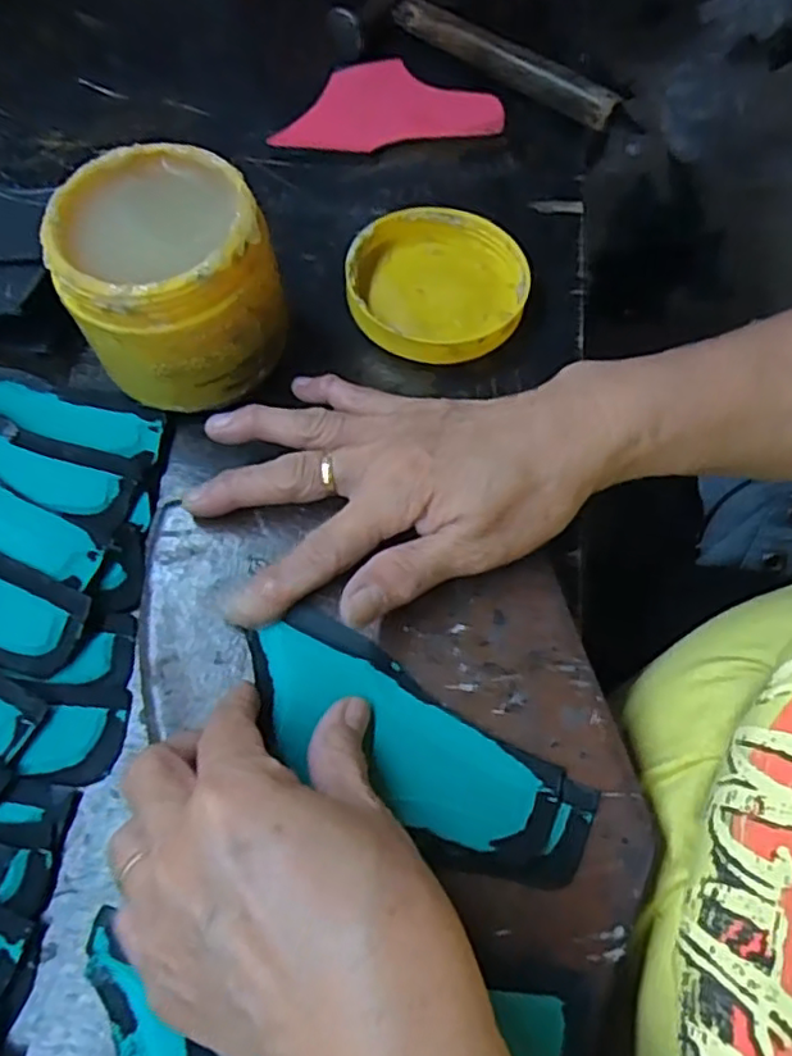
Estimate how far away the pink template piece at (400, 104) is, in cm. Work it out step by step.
Edge pixels: (267, 140), (504, 109)
Physical size ~ 15.3 cm
Apparent size = sqrt((504 - 267)**2 + (140 - 109)**2) = 239 px
Focal length ~ 730 px
Depth = focal length * physical size / apparent size = 730 * 15.3 / 239 = 46.7 cm
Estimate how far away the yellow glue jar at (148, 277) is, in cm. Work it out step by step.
Edge pixels: (163, 143), (163, 411)
Physical size ~ 12.7 cm
Apparent size = 411 - 143 = 268 px
Depth = focal length * physical size / apparent size = 730 * 12.7 / 268 = 34.6 cm
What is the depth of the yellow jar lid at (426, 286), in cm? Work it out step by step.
Edge pixels: (344, 283), (531, 283)
Physical size ~ 9.8 cm
Apparent size = 531 - 344 = 187 px
Depth = focal length * physical size / apparent size = 730 * 9.8 / 187 = 38.3 cm
